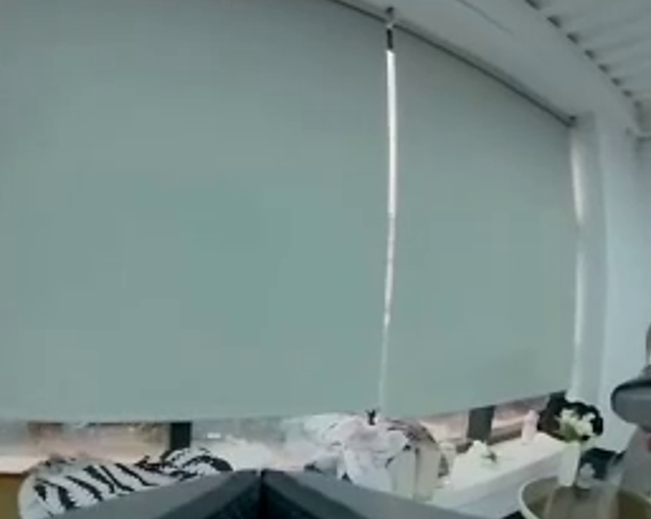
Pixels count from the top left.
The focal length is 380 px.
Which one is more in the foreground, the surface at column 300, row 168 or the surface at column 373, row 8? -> The surface at column 300, row 168
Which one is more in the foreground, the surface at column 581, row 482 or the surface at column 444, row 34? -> The surface at column 581, row 482
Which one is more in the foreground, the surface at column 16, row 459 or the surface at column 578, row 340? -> The surface at column 16, row 459
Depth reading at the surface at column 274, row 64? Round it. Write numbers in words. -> One hundred forty-two centimetres
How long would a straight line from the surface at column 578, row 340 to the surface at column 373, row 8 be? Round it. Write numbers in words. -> Two hundred forty-five centimetres
